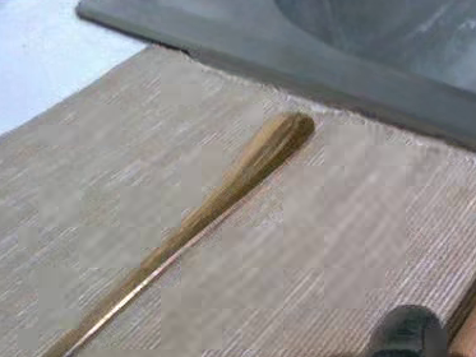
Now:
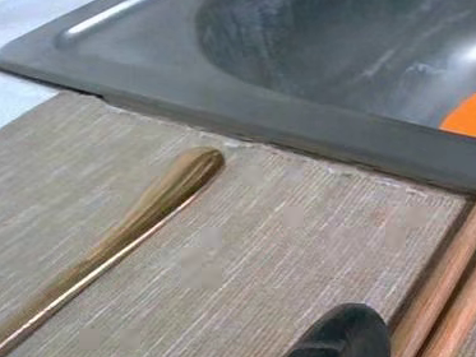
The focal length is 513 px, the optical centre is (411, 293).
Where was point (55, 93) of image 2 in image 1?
[143, 47]
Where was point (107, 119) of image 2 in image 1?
[196, 76]
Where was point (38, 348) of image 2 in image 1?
[159, 299]
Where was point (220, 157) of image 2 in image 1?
[310, 122]
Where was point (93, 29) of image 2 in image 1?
out of view
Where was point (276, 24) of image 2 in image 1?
out of view
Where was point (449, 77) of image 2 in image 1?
out of view
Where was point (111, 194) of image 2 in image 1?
[208, 153]
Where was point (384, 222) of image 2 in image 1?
[474, 199]
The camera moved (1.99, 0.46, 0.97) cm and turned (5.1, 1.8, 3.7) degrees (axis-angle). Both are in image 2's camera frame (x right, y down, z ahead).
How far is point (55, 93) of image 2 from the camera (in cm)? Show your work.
In image 1: (143, 47)
Lens distortion: too large to triangulate
Estimated depth ~ 21.0 cm
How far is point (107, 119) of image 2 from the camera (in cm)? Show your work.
In image 1: (196, 76)
Lens distortion: too large to triangulate
Estimated depth ~ 19.1 cm
